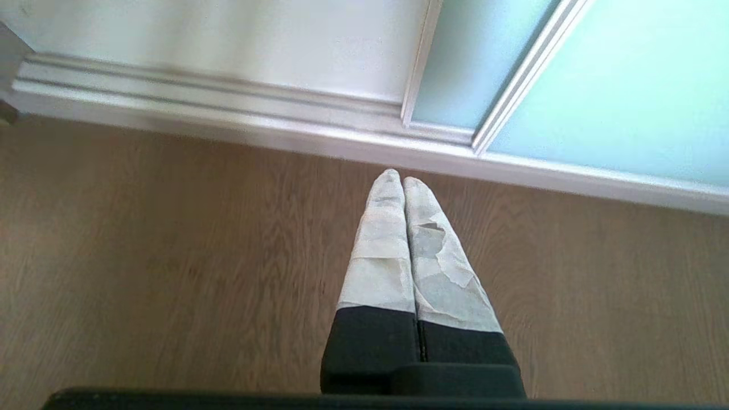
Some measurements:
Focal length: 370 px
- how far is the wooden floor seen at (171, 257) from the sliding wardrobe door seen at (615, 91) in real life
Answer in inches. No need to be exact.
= 29
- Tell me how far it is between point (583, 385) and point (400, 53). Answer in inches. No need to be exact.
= 27
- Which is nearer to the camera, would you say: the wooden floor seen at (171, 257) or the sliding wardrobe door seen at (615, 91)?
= sliding wardrobe door
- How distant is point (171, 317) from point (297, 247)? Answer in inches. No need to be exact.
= 9
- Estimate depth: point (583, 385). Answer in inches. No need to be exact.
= 25
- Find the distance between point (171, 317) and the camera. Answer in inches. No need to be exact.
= 24
